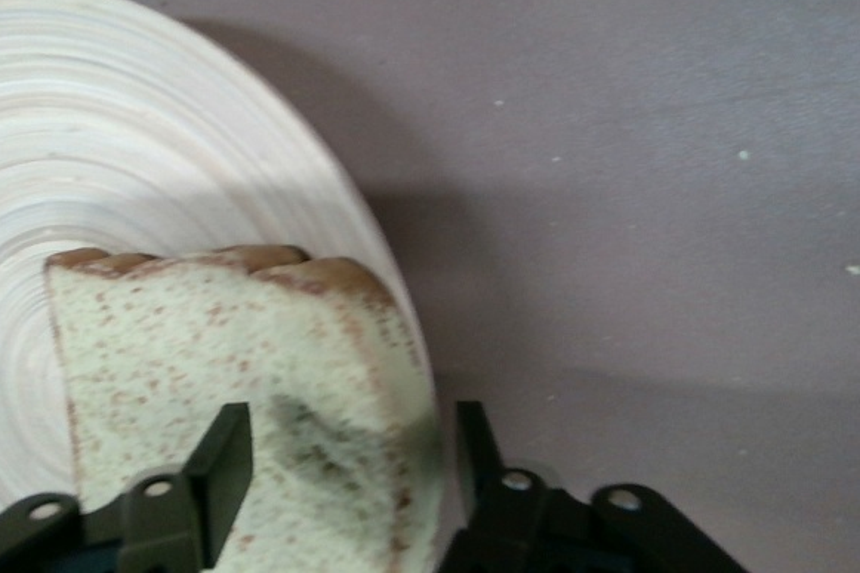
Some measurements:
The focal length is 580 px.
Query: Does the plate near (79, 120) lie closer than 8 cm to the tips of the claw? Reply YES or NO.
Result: NO
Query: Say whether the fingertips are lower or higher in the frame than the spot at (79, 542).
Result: higher
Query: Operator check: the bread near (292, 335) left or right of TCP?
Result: left
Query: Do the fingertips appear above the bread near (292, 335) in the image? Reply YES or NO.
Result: NO
